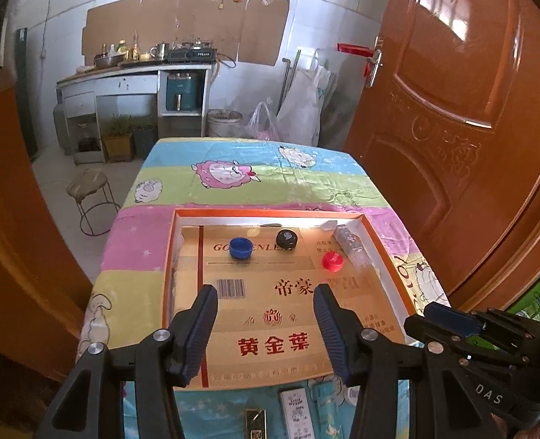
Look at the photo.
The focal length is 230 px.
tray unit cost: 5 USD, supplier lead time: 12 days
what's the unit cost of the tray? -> 5 USD
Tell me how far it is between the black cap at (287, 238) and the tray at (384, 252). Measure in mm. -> A string stretched from the black cap at (287, 238) to the tray at (384, 252) would measure 150 mm.
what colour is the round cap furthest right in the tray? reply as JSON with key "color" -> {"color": "red"}
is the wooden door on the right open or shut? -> open
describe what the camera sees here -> A black two-finger gripper hangs over a table with a sheep-print cloth, where a shallow orange-rimmed tray holds a few small round caps, with a wooden door and a cluttered counter behind.
